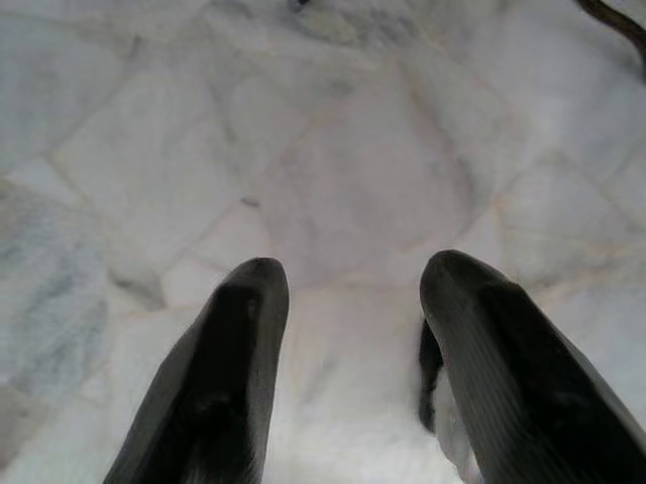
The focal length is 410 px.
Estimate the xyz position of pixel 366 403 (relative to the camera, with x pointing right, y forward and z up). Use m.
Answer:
(0.061, 0.629, -0.249)

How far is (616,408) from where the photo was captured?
0.191ft

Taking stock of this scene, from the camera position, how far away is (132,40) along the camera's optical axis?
0.790 m

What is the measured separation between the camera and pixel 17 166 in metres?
0.778

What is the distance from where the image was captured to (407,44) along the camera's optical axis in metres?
0.717

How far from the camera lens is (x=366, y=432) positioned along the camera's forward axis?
0.624 metres

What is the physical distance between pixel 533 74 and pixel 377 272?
1.584 ft

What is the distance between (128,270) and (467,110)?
63.8cm

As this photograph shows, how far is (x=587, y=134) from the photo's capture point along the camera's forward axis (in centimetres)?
72.4

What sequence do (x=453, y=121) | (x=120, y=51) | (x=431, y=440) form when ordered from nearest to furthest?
(x=431, y=440)
(x=453, y=121)
(x=120, y=51)

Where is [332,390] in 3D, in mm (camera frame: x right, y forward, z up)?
(8, 634, -230)

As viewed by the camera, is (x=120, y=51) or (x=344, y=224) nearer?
(x=344, y=224)

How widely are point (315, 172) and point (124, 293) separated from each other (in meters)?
0.376

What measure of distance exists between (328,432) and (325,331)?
0.152 meters

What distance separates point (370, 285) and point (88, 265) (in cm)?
47.9

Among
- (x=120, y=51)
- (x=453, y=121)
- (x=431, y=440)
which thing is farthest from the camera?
(x=120, y=51)

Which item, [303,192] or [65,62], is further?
[65,62]

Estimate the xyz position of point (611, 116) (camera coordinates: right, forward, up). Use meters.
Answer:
(0.522, 0.748, 0.232)

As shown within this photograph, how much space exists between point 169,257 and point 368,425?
41.8 centimetres

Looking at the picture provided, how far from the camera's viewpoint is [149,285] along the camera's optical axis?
67.6 centimetres

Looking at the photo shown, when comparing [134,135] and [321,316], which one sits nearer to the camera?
[321,316]

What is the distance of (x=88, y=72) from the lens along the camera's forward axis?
31.23 inches

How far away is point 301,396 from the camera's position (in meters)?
0.636
